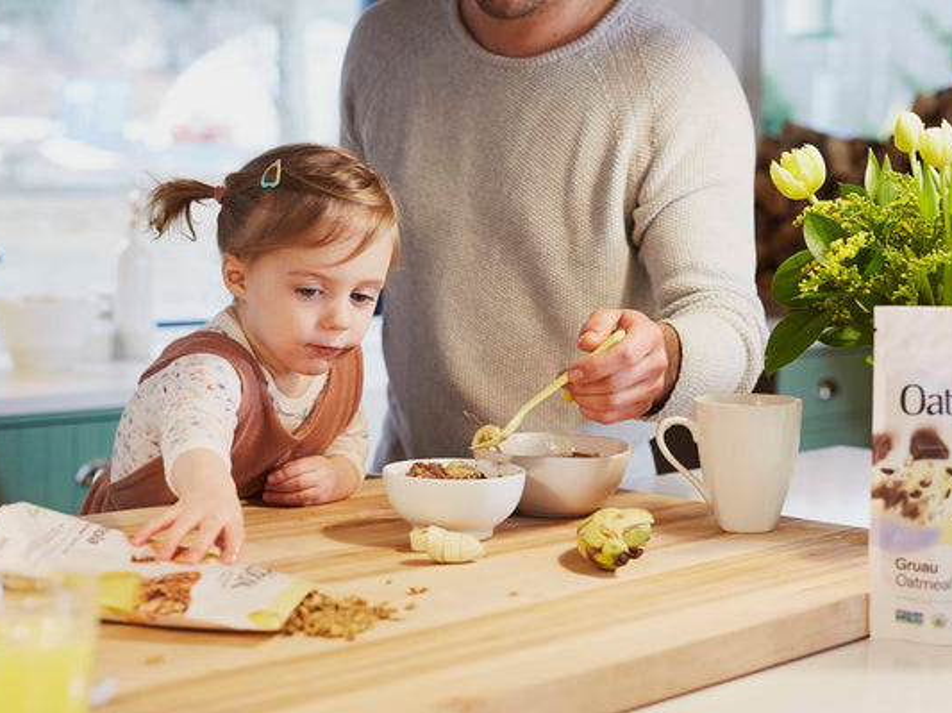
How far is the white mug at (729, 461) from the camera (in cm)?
130.7
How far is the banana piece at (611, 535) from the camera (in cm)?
113.8
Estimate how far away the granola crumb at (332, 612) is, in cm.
96.9
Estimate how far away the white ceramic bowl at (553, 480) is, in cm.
134.9
